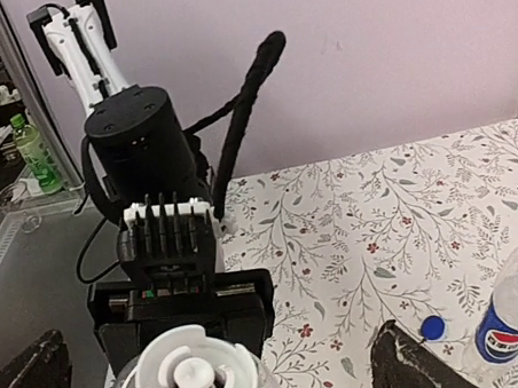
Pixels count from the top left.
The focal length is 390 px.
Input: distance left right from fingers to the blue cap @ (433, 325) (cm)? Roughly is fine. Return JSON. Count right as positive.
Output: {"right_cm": 27}
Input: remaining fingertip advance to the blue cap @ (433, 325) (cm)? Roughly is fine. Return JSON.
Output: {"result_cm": 20}
